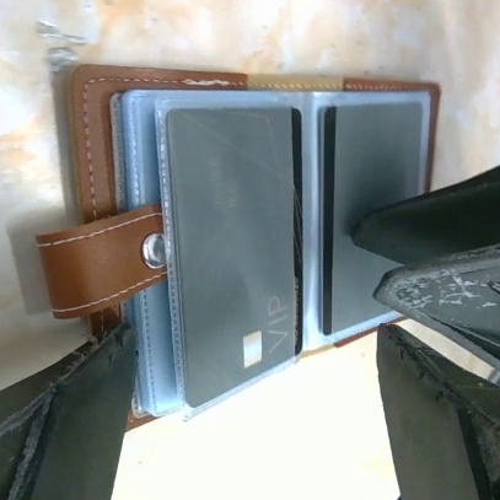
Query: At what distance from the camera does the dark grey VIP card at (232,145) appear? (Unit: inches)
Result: Close to 6 in.
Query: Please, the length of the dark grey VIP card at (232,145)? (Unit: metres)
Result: About 0.09 m.
